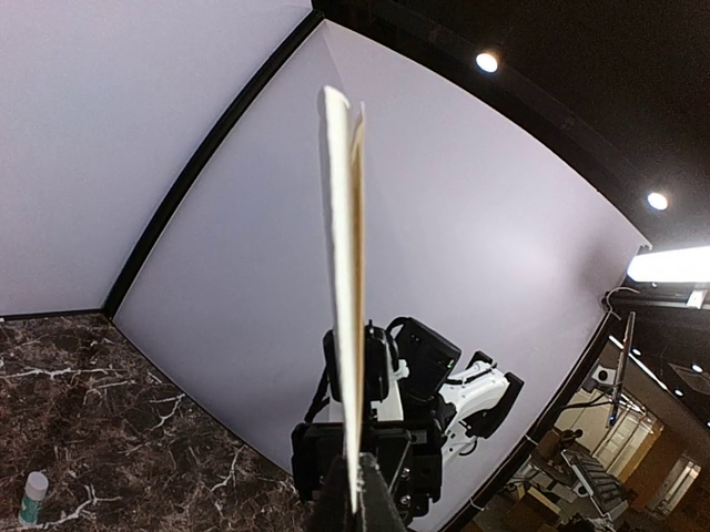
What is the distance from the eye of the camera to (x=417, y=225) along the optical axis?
0.805 metres

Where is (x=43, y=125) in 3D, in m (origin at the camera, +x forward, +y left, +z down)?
(0.429, 0.465, -0.218)

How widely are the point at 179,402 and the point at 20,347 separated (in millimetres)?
349

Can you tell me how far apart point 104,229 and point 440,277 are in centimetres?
73.8

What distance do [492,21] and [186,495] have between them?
2.790 m

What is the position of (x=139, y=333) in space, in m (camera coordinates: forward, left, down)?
(0.864, 0.526, 0.167)

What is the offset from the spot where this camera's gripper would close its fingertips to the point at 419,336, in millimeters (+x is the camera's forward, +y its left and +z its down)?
(215, -59, 3)

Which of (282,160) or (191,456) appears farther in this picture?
(282,160)

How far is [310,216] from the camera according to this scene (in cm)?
83.0

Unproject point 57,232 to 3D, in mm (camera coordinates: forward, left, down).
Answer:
(579, 549, -67)

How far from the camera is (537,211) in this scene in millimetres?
774

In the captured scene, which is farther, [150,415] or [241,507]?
[150,415]

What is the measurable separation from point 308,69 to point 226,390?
79.8 centimetres

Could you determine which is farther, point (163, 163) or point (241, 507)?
point (163, 163)

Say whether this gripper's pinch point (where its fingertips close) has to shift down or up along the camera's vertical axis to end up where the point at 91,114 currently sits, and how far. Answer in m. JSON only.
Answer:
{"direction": "up", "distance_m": 0.312}

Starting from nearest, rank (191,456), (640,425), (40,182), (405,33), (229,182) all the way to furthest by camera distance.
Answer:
(40,182) < (191,456) < (229,182) < (405,33) < (640,425)

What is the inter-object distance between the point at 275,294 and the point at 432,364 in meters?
0.572

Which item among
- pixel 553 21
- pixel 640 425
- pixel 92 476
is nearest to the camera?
pixel 92 476

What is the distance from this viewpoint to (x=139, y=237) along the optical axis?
2.779ft

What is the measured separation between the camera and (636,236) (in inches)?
29.16

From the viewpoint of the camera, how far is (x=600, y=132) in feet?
6.890

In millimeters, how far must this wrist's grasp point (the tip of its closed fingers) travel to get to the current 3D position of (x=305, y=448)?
156

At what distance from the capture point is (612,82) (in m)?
1.726

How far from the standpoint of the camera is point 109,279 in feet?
2.693

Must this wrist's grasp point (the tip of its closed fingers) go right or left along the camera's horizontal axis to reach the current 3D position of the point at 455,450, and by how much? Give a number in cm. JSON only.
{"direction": "right", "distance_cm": 17.2}

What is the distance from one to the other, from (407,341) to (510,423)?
2.048 feet

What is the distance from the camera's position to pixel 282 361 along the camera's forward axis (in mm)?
820
